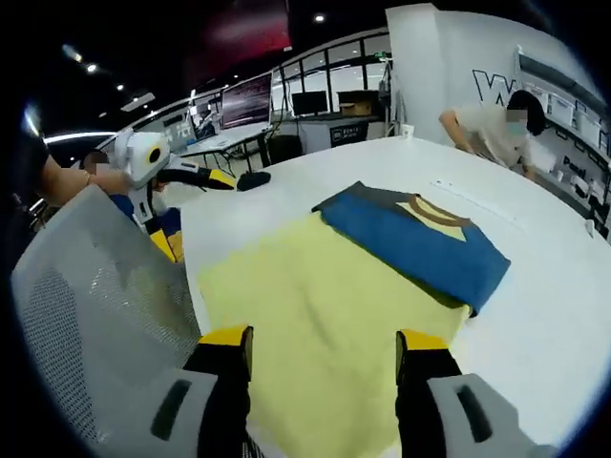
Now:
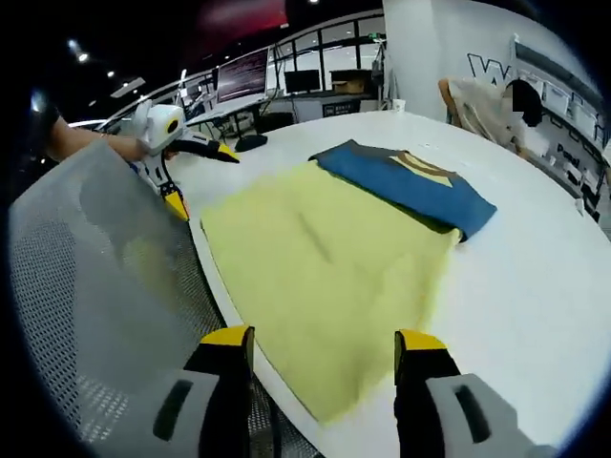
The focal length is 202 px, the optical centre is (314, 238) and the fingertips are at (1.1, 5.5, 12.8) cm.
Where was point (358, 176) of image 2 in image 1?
[364, 234]
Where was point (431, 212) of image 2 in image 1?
[441, 282]
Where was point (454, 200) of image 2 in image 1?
[467, 260]
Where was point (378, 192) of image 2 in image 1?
[385, 257]
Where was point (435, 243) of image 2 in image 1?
[443, 320]
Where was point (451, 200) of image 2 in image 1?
[463, 261]
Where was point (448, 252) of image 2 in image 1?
[457, 333]
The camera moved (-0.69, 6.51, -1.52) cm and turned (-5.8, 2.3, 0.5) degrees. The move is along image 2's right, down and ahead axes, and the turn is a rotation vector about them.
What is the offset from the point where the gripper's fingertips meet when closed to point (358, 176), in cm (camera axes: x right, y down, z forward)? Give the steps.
Same point in image 1: (364, 234)
Lens distortion: too large to triangulate
Depth ≈ 31.7 cm
Right of the camera ≈ 7.2 cm
Down from the camera ≈ -10.4 cm
From the fingertips = (right, down, depth) − fingertips = (7.2, -10.4, 31.7) − (1.1, 5.5, 12.8) = (6.1, -15.9, 18.9) cm
Is that point where the fingertips would close? no
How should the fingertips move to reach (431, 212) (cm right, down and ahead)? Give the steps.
Same point in image 1: (441, 282)
Lens distortion: too large to triangulate
Depth ≈ 22.7 cm
Right of the camera ≈ 14.9 cm
Down from the camera ≈ -3.4 cm
From the fingertips = (right, down, depth) − fingertips = (14.9, -3.4, 22.7) − (1.1, 5.5, 12.8) = (13.8, -8.9, 9.9) cm
Is that point where the fingertips would close? no
